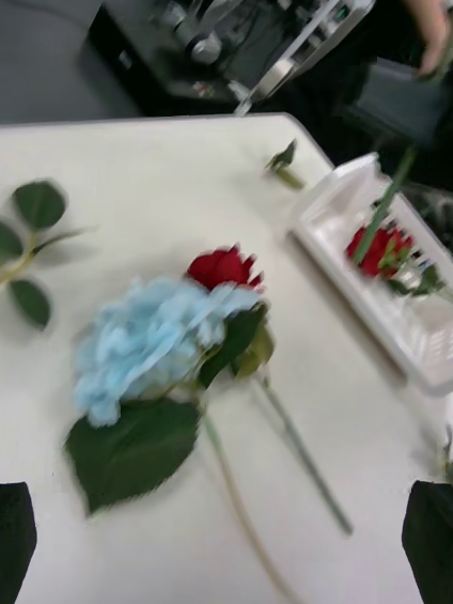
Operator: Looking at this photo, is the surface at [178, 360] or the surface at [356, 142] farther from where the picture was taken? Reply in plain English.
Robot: Between the surface at [178, 360] and the surface at [356, 142], the object deeper in the scene is the surface at [356, 142].
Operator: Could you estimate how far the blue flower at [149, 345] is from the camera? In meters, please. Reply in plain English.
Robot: Measured from the camera, the blue flower at [149, 345] is 0.303m away.
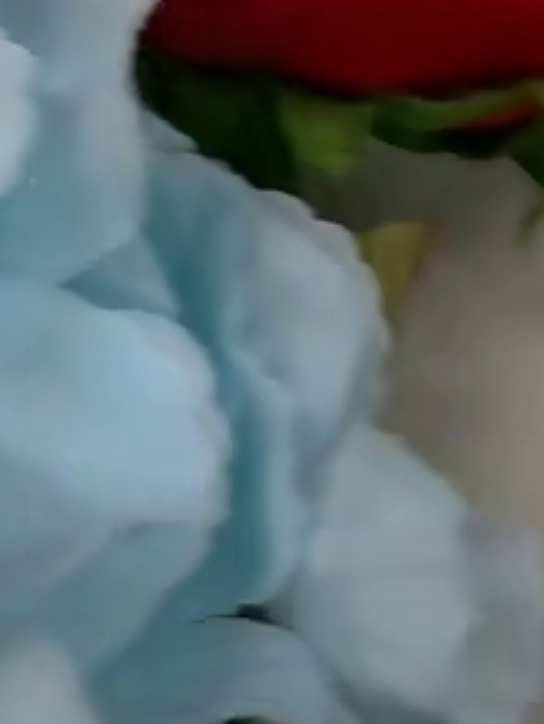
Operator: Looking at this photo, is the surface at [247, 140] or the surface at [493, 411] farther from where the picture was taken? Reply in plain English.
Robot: Between the surface at [247, 140] and the surface at [493, 411], the object deeper in the scene is the surface at [493, 411].
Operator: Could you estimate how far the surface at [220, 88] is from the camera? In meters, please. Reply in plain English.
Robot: Measured from the camera, the surface at [220, 88] is 0.101m away.
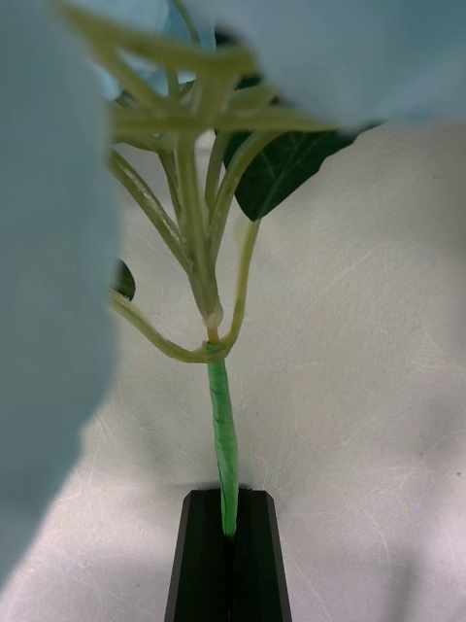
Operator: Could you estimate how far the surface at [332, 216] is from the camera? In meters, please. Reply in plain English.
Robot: Measured from the camera, the surface at [332, 216] is 0.092m away.
